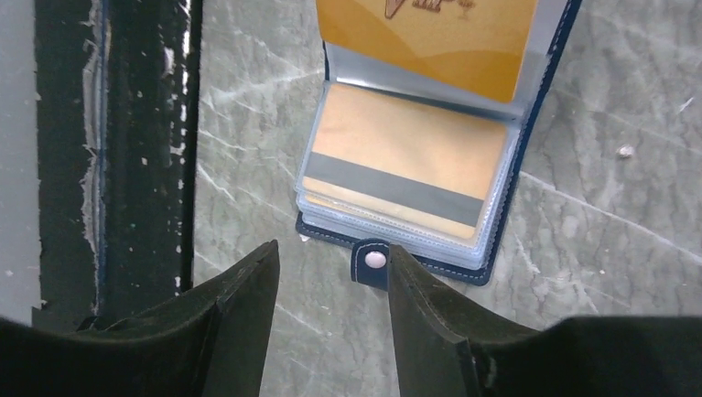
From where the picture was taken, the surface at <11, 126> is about 0.270 m away.
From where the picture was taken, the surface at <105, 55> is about 0.247 m away.
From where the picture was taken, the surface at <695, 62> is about 0.170 m away.
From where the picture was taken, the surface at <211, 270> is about 0.241 m away.
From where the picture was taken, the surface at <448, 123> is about 0.184 m away.
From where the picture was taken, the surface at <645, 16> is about 0.173 m away.
